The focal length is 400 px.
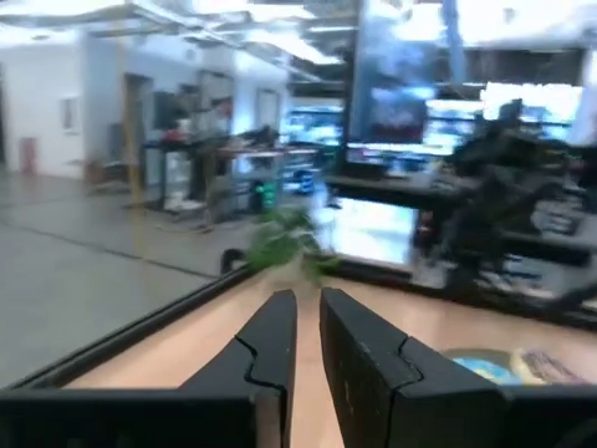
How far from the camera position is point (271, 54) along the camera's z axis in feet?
14.143

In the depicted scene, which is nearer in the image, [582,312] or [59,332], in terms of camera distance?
[582,312]

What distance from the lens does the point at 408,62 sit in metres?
1.424

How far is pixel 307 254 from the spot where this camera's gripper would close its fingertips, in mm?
593

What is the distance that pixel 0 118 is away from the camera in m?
4.270

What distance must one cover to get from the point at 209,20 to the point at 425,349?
4.767 metres

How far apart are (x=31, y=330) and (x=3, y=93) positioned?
368.5cm

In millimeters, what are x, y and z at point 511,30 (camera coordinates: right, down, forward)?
(1686, -1537, 3329)

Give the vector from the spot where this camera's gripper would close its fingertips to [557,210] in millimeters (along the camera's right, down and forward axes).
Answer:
(319, -36, 413)

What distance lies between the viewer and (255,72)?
4340 mm

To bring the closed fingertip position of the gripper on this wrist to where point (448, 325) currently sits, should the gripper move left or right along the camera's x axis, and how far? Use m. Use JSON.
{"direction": "right", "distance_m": 0.226}

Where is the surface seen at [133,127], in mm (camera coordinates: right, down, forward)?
(-1833, -1070, 4340)

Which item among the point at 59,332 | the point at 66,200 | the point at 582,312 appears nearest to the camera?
the point at 582,312

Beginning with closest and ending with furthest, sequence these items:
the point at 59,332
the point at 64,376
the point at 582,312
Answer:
the point at 64,376 → the point at 582,312 → the point at 59,332

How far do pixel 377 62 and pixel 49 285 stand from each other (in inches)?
88.76

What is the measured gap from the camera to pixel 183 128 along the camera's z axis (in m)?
4.329

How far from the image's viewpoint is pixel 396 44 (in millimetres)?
1325

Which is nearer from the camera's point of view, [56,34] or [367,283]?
[367,283]

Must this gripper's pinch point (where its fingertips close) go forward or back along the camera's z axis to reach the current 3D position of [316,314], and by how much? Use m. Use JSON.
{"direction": "forward", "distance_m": 0.510}

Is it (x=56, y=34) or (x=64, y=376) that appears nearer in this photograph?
(x=64, y=376)

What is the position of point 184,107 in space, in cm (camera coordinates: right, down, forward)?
(-126.0, -128.2, 436.1)

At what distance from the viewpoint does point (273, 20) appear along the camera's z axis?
425.1 cm

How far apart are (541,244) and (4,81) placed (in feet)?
17.305

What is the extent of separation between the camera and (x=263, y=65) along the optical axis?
4.330 m

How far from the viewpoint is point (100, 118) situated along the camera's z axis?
4.360 metres

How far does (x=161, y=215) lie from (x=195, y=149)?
30.82 inches
